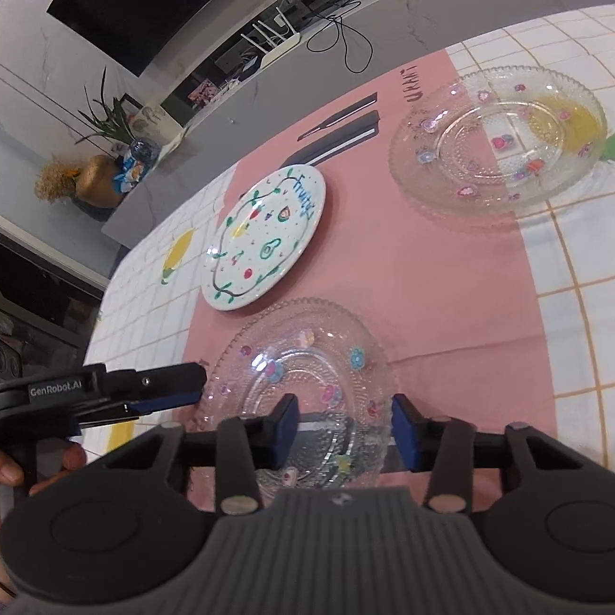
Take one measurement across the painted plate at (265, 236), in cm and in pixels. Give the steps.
Actual size ≈ 14.3 cm
Edge pixels: (211, 306), (314, 167)
Size in the image = √((314 − 211)² + (306 − 167)²) = 173 px
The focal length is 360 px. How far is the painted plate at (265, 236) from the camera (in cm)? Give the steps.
Distance from the camera = focal length × actual size / size in the image = 360 × 14.3 / 173 = 29.8 cm
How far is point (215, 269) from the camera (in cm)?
31.2
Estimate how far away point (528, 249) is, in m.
0.156
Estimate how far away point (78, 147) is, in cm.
147.7
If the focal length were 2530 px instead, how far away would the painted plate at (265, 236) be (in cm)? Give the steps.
Distance from the camera = focal length × actual size / size in the image = 2530 × 14.3 / 173 = 209.1 cm
